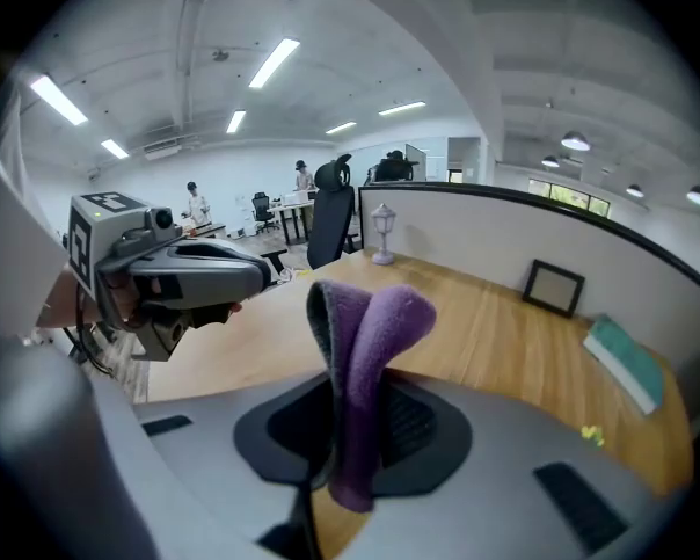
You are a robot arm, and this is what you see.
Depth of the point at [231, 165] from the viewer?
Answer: Roughly 12.0 ft from the viewpoint.
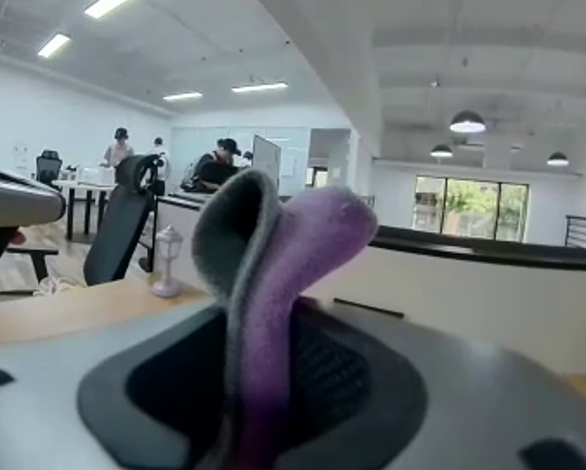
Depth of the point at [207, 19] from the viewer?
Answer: Roughly 9.1 ft from the viewpoint.
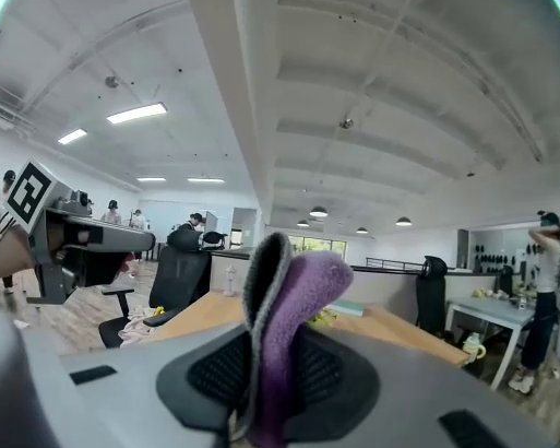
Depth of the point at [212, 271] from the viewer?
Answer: Roughly 3.4 ft from the viewpoint.
